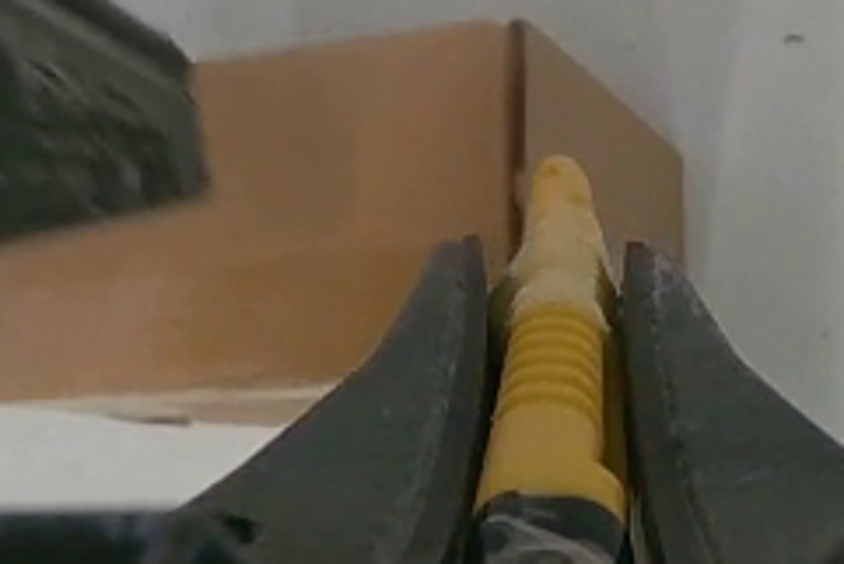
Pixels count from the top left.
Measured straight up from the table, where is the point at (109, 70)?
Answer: The point at (109, 70) is 0.190 m above the table.
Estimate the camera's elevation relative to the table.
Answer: The lens's height over the table is 0.304 m.
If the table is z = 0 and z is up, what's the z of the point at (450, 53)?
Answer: Measured up from the table, the point at (450, 53) is at 0.099 m.
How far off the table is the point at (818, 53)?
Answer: Relative to the table, the height of the point at (818, 53) is 0.000 m.
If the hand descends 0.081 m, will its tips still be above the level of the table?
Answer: Yep.
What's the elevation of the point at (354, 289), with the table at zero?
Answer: Relative to the table, the height of the point at (354, 289) is 0.100 m.
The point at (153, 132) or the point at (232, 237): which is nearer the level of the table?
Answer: Of the point at (153, 132) and the point at (232, 237), the point at (232, 237) is lower.
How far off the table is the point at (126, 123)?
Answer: The point at (126, 123) is 0.186 m above the table.
